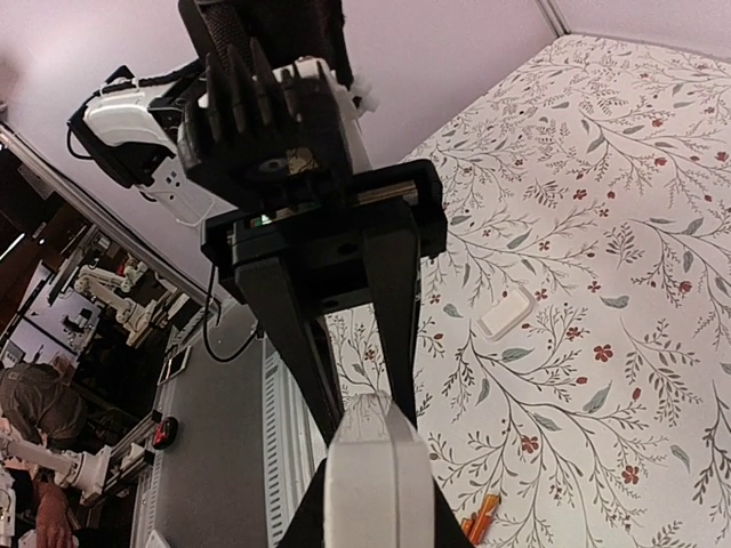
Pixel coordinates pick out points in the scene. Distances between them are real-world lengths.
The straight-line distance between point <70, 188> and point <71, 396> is 2369 mm.
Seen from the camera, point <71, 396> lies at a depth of 2146 mm.
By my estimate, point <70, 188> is 650 mm from the camera.
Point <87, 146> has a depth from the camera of 332 mm.
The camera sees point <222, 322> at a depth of 842 mm.
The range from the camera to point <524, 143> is 514 mm.
